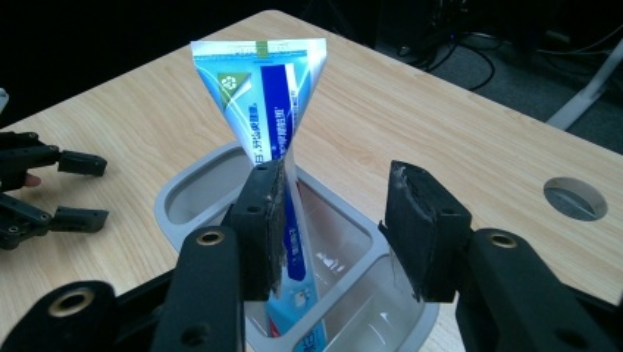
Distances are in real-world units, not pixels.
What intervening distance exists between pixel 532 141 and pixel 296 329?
331 millimetres

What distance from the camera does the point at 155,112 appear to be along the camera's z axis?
0.405m

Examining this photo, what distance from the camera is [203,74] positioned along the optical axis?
0.133 meters

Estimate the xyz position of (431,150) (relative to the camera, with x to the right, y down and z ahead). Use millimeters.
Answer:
(127, -27, 335)

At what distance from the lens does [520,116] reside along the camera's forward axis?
1.180 ft

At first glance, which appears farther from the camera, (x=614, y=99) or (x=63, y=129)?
(x=614, y=99)

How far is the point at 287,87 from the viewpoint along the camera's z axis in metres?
0.136

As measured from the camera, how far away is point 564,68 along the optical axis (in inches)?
58.10

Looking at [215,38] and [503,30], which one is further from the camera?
[503,30]

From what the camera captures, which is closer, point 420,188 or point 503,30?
point 420,188

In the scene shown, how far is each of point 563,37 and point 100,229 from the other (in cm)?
213.5

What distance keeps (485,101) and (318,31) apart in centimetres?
27.6

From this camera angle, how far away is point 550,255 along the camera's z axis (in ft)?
0.841

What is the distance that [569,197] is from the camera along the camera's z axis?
1.011 ft

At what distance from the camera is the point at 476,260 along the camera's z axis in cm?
6.6

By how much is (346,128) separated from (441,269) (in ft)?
0.982

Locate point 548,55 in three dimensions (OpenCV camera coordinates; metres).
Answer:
(1.162, -0.591, 1.547)
